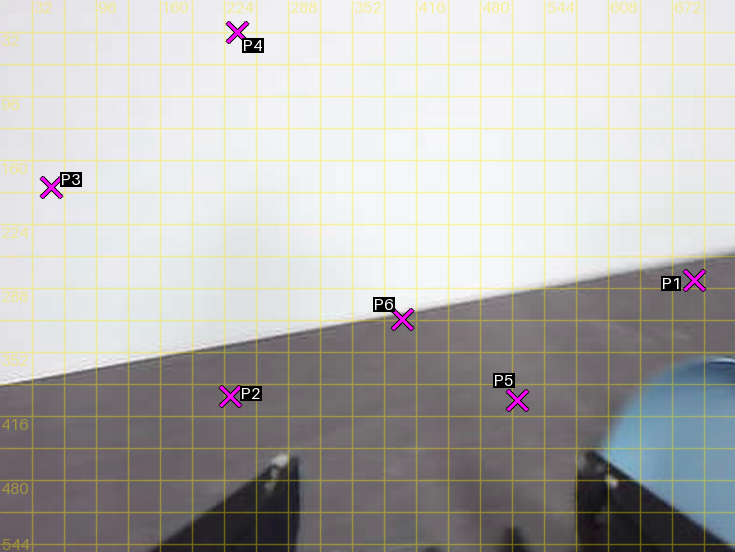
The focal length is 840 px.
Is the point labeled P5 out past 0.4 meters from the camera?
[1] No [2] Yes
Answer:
2
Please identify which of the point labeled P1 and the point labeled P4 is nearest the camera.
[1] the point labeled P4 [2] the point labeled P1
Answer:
1
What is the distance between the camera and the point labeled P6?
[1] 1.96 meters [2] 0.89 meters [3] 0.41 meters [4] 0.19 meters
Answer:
2
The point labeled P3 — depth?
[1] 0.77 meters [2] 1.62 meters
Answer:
1
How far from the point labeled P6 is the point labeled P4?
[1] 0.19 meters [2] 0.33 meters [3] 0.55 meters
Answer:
2
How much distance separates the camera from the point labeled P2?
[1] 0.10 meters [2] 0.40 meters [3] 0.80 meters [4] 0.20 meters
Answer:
3
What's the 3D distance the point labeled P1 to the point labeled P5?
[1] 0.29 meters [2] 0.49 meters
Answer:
1
